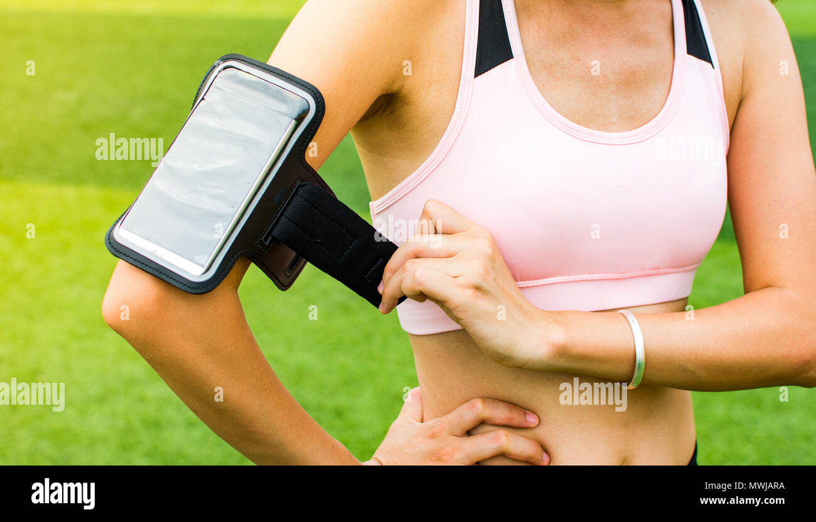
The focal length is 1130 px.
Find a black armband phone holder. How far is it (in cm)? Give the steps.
Location: (247, 191)
Edge pixels: (164, 157), (391, 252)
Apparent span = √((391 - 164)² + (252 - 157)²) = 246 px
Real span ≈ 17.3 cm
Depth = focal length × real span / apparent span = 1130 × 17.3 / 246 = 79.5 cm
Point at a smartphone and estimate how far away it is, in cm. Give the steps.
Location: (214, 170)
Edge pixels: (155, 260), (274, 76)
Apparent span = √((274 - 155)² + (260 - 76)²) = 219 px
Real span ≈ 15.2 cm
Depth = focal length × real span / apparent span = 1130 × 15.2 / 219 = 78.4 cm
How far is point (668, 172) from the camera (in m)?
0.88
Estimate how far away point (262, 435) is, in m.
0.85
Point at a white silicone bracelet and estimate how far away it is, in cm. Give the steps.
Location: (637, 349)
Edge pixels: (630, 312), (636, 386)
Apparent span = √((636 - 630)² + (386 - 312)²) = 74 px
Real span ≈ 5.8 cm
Depth = focal length × real span / apparent span = 1130 × 5.8 / 74 = 88.6 cm
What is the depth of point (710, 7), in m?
0.95
